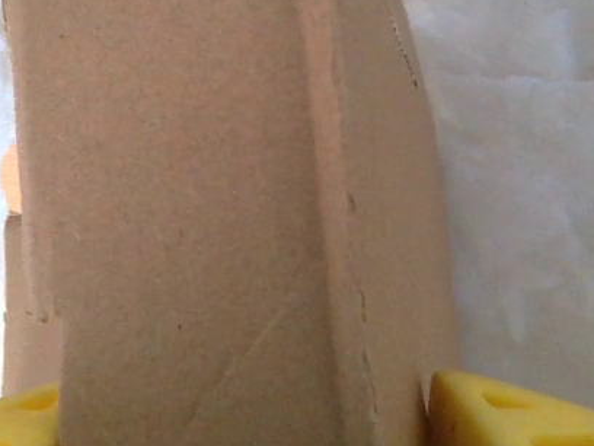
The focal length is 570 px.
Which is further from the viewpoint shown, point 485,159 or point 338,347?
point 485,159

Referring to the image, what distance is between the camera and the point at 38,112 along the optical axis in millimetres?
70

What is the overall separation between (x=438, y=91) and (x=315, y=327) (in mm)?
174

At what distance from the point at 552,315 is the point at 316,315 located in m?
0.16

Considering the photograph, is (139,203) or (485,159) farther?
(485,159)

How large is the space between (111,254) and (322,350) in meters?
0.03

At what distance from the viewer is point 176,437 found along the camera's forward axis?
65 millimetres

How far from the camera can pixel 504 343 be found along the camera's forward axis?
202 mm

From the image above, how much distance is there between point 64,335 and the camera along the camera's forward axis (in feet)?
0.22

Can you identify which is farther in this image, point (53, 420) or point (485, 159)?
point (485, 159)

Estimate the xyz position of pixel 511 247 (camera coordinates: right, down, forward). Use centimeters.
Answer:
(7.4, 0.8, 20.2)

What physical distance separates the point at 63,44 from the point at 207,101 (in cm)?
2.2

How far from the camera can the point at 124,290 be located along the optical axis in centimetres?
6.6

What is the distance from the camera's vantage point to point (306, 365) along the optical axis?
6.3cm

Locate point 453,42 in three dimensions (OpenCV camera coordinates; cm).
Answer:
(5.9, -6.8, 21.6)

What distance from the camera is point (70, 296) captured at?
68mm

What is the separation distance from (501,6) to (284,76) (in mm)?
176

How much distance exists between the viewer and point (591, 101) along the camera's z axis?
0.19m

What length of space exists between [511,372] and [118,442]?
165 millimetres

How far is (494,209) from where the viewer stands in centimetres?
20.6

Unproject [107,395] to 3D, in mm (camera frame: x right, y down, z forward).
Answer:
(-22, 20, 67)
